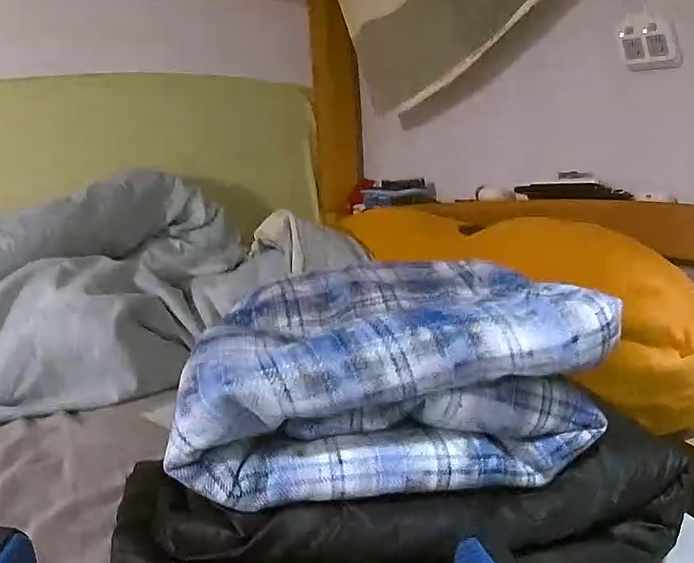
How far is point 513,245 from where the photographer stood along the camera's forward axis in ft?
1.73

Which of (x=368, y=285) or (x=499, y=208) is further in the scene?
(x=499, y=208)

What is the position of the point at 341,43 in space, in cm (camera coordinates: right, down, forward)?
(1.2, -59.3, 116.6)

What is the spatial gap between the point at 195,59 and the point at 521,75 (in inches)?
26.19

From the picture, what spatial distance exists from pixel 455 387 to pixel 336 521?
68mm

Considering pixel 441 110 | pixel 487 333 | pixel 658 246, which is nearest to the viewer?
pixel 487 333

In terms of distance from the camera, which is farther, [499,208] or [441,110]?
[441,110]

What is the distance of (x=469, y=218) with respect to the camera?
2.693 feet

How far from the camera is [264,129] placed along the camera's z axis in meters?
1.12

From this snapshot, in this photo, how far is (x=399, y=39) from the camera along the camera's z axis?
924mm

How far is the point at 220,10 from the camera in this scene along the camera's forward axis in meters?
1.04

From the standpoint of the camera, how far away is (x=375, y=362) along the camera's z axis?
0.18 m

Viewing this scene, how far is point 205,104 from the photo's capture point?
1028 mm

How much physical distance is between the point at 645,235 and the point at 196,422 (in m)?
0.61

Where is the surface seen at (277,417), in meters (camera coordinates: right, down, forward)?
(-0.024, 0.048, 0.173)

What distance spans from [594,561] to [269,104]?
110.9cm

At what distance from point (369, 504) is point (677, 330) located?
1.122 feet

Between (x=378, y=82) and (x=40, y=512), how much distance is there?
95.8 cm

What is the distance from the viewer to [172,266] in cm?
74.3

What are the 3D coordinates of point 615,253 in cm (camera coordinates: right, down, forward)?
(25.0, -3.7, 42.7)

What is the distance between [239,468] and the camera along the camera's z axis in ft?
0.58

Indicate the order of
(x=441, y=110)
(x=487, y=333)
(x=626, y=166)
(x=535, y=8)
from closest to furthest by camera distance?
1. (x=487, y=333)
2. (x=626, y=166)
3. (x=535, y=8)
4. (x=441, y=110)
